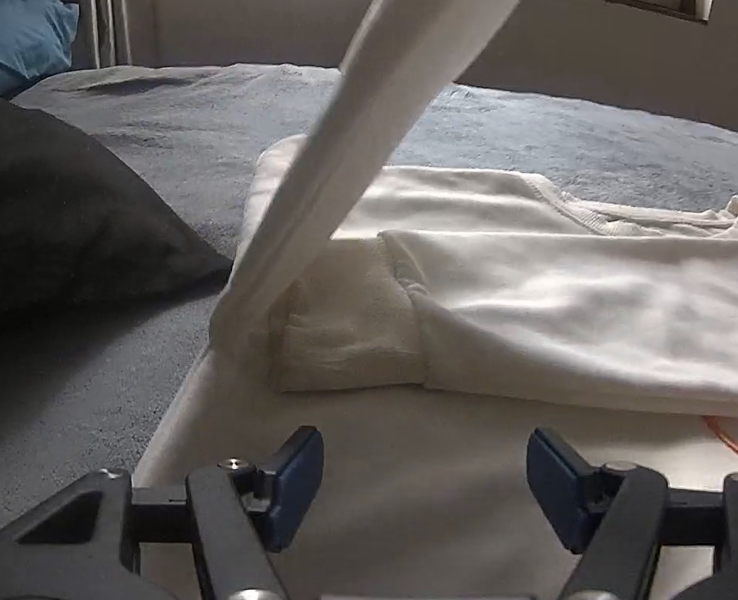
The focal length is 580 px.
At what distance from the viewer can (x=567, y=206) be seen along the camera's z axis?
13.93 inches

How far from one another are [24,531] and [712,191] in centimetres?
51.1

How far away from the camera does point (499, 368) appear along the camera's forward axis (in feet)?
0.69

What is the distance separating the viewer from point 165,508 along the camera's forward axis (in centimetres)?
9.4

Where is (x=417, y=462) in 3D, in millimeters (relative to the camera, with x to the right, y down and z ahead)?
(15, 54, 185)

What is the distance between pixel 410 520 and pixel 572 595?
10.9cm

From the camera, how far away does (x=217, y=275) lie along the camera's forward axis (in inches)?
11.11

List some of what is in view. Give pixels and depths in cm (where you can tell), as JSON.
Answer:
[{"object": "white sweatshirt", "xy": [651, 310], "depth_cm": 26.4}, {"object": "lifted sleeve", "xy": [420, 41]}, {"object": "grey bedspread", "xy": [36, 395], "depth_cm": 20.5}]

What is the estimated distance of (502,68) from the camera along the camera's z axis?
1.27m

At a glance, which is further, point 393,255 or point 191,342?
point 393,255

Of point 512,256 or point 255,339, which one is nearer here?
point 255,339

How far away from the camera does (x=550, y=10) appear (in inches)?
46.15

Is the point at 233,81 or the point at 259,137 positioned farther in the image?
the point at 233,81

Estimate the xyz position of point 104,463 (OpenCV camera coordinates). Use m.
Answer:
(-0.094, 0.056, 0.181)

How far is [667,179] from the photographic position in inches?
17.15

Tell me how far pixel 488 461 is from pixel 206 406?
9.9 centimetres

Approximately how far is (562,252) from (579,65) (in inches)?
44.24

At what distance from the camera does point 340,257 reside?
0.866 ft
